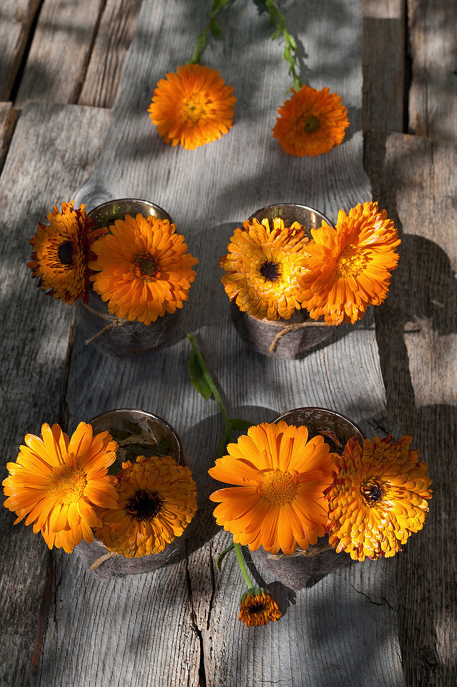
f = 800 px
### Please verify whether the lens is less than 0.7 m from the orange marigold flower seen at (x=274, y=488).
yes

### Tell me which of the twine string seen at (x=291, y=329) and point (x=402, y=522) sits nearer to the lens.
point (x=402, y=522)

### What's the camera's distance to the grey felt wrapping seen at (x=127, y=563)?
0.414 m

### How far from the camera would you say point (x=256, y=57) is?
0.637 m

### closer to camera: the silver metal cup seen at (x=98, y=308) or point (x=191, y=165)?
the silver metal cup seen at (x=98, y=308)

### Find the real distance, not the image one, between the grey felt wrapping seen at (x=127, y=563) and the orange marigold flower seen at (x=274, y=488).
0.088 m

### How far is point (x=70, y=286) from where the picture was taken?
0.428 m

